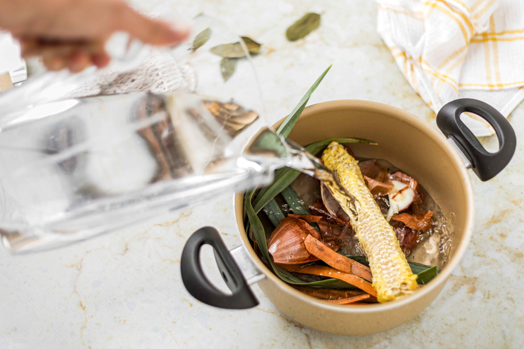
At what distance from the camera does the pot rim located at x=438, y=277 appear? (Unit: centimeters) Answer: about 33.9 centimeters
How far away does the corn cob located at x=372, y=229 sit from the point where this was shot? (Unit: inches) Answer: about 16.2 inches
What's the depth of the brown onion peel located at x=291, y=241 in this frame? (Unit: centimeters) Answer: about 42.9 centimeters
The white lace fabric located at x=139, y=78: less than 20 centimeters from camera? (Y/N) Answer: N
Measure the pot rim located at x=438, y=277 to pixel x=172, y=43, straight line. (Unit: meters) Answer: about 0.279 meters
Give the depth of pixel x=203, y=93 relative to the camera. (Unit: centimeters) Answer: about 39.2 centimeters
